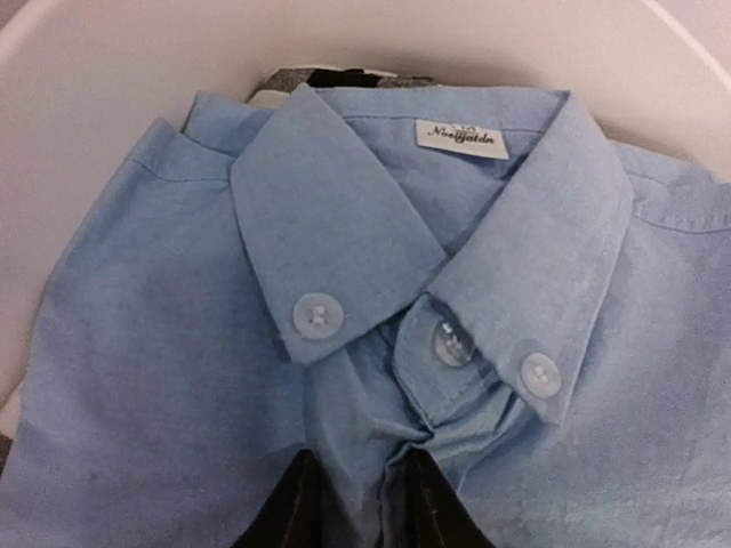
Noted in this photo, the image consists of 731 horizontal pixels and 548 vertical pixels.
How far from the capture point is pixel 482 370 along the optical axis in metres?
0.096

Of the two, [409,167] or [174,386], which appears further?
[409,167]

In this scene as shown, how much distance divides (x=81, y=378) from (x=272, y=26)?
7.16 inches

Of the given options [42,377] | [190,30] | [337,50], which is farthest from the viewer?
[337,50]

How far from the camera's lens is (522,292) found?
10.4 centimetres

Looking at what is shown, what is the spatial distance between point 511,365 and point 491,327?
0.46 inches

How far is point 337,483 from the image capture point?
8.3 centimetres

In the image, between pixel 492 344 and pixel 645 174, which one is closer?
pixel 492 344

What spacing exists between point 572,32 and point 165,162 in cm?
18.7

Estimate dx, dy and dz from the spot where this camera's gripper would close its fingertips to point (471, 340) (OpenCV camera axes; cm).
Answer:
(2.8, -3.3, 0.4)

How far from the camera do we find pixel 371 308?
100 mm

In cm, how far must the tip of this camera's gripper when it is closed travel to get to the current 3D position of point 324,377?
2.7

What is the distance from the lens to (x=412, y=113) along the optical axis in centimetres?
14.2

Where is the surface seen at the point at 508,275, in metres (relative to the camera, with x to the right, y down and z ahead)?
(0.042, 0.002, 0.105)

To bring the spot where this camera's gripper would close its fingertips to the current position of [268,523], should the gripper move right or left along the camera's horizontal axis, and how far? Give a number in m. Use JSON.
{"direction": "left", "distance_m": 0.017}

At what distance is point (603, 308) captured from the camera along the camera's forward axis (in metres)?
0.111

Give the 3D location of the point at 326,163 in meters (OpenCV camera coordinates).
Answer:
(-0.012, -0.034, 0.123)

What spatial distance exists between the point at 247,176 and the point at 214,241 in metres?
0.026

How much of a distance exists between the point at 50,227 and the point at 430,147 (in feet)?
0.439

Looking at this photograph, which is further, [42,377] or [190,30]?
[190,30]

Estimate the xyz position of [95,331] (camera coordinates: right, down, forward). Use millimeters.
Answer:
(-82, 19, 100)

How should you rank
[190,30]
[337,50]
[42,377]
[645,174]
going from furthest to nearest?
[337,50] → [645,174] → [190,30] → [42,377]

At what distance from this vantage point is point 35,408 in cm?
8.5

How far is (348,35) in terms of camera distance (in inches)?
7.42

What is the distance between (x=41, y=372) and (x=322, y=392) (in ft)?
0.294

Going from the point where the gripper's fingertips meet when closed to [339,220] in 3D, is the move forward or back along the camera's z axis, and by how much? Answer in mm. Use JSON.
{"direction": "forward", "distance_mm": 20}

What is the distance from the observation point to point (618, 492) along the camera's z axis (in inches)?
3.38
